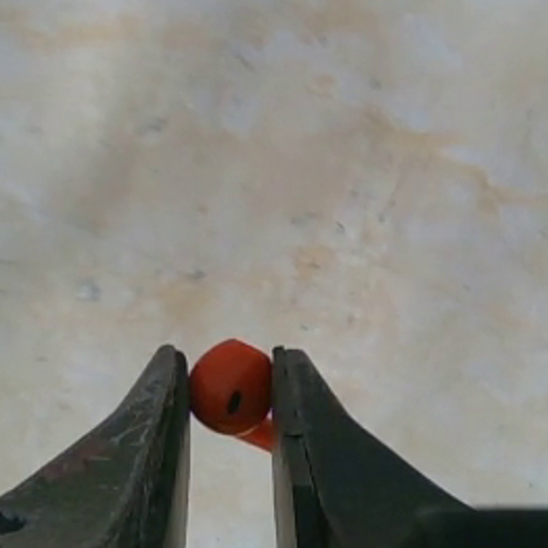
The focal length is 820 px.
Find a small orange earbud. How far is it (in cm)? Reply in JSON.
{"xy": [231, 379], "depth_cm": 13.8}
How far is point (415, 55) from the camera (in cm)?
25.7
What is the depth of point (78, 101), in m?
0.29
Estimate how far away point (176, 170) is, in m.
0.28
